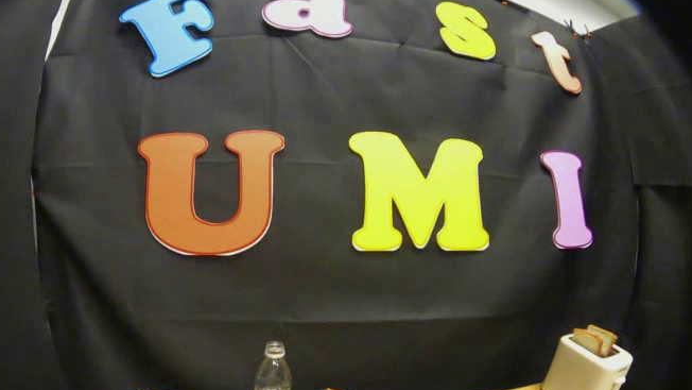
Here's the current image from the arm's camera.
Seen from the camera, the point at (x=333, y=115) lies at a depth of 28.1 inches.
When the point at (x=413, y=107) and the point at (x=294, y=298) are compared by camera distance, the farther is the point at (x=413, y=107).
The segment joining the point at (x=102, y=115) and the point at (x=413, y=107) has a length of 27.1 inches.
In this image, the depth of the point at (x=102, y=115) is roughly 23.1 inches.
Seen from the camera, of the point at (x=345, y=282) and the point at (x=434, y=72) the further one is the point at (x=434, y=72).
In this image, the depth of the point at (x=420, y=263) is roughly 27.5 inches.
